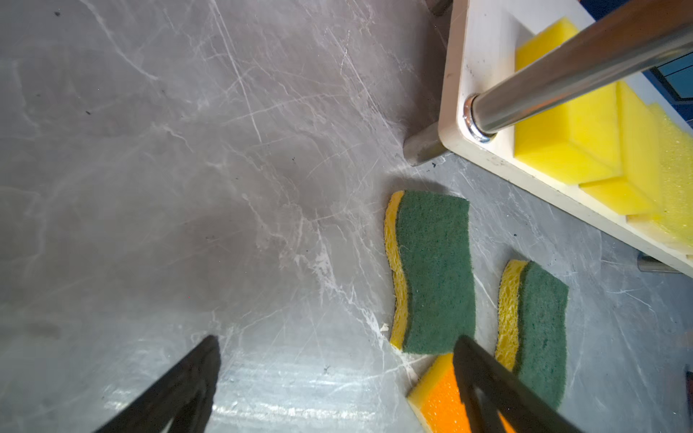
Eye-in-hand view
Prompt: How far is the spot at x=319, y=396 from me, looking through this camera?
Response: Roughly 0.163 m.

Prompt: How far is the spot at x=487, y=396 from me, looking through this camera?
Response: Roughly 0.077 m.

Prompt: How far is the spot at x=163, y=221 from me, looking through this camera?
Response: Roughly 0.139 m.

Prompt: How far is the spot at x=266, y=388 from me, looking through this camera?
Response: Roughly 0.151 m.

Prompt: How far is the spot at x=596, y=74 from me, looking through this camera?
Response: Roughly 0.105 m.

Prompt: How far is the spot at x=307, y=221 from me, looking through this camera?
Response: Roughly 0.173 m.

